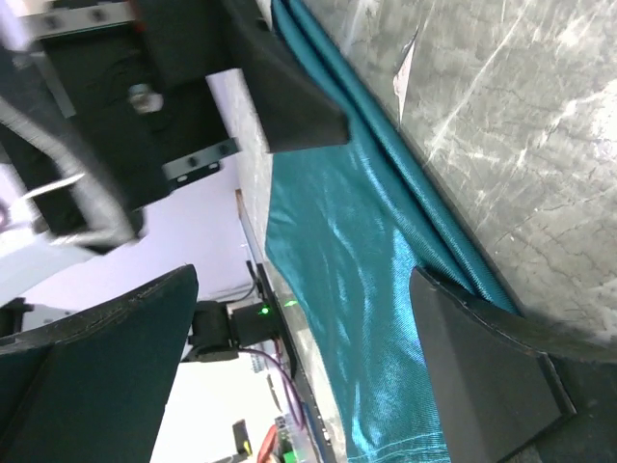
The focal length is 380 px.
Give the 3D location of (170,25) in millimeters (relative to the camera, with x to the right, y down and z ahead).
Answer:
(-74, -103, 190)

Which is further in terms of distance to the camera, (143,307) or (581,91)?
(143,307)

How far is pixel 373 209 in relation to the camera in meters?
0.17

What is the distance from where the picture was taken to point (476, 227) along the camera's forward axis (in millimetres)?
114

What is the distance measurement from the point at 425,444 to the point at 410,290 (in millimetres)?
84

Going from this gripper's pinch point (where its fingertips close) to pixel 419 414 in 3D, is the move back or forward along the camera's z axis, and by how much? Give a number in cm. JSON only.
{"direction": "forward", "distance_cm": 2.9}

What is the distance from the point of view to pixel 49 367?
0.227ft

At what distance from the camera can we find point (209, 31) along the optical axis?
0.658ft

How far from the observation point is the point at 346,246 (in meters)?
0.22

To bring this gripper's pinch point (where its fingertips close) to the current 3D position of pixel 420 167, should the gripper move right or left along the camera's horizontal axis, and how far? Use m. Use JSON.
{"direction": "right", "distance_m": 0.043}

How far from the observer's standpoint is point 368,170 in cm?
15.9

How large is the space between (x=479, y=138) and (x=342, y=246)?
0.13 meters

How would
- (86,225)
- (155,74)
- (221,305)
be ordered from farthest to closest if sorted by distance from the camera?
(221,305), (155,74), (86,225)

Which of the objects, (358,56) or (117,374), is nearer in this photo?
(117,374)

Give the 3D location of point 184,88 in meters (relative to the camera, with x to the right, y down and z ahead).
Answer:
(-0.073, -0.078, 0.209)

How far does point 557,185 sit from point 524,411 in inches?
1.94

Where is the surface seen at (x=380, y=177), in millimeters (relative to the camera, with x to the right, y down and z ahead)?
(26, -21, 152)

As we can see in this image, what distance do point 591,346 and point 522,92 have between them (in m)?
0.06

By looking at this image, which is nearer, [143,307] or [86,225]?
[143,307]

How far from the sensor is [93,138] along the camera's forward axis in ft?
0.58

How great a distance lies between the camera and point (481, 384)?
0.287ft

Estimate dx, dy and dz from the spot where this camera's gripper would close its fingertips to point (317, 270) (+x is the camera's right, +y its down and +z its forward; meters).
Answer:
(0.007, 0.013, 0.142)

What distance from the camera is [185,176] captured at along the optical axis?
0.689ft

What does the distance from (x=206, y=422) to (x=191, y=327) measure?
2419 mm

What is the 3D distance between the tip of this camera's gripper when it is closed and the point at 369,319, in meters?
0.08

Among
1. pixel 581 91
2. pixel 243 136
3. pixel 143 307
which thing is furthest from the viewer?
pixel 243 136

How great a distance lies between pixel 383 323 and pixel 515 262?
0.335ft
